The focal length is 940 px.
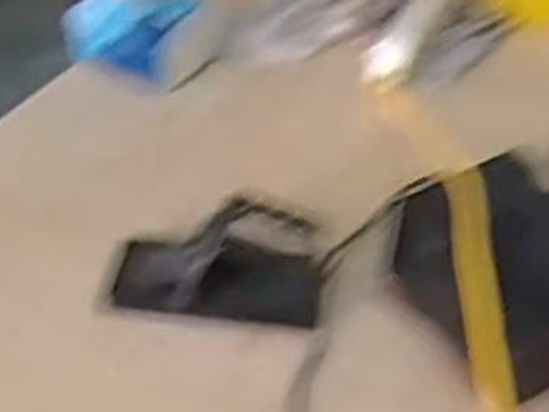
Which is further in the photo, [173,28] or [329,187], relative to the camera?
[173,28]

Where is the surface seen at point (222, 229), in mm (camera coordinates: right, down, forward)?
(-37, 17, 670)

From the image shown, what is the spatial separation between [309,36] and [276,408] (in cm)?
44.3

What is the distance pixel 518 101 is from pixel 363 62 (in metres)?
0.148

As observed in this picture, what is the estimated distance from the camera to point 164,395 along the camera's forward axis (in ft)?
2.168

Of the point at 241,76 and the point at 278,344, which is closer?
the point at 278,344

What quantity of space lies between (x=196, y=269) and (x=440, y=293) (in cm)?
17.0

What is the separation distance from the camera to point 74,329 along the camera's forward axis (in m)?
0.696

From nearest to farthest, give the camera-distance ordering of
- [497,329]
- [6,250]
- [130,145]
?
1. [497,329]
2. [6,250]
3. [130,145]

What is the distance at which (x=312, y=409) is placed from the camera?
2.057 feet

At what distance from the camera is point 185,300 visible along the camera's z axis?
675mm

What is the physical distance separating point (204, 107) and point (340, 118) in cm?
13.3

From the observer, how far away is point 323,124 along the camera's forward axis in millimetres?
868

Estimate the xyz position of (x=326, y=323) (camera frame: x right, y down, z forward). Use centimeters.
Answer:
(3.7, 8.5, 68.3)

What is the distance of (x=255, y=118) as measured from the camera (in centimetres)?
88.3

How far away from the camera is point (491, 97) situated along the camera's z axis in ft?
2.903

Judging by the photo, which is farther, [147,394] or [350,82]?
[350,82]

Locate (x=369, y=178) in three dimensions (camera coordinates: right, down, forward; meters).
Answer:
(0.080, -0.023, 0.807)

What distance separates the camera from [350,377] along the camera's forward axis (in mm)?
639

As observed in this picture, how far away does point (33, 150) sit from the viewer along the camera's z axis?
2.754 ft

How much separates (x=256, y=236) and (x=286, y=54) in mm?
318

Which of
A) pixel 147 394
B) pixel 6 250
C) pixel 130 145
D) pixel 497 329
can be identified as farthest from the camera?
pixel 130 145

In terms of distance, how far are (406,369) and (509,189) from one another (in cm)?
14.5
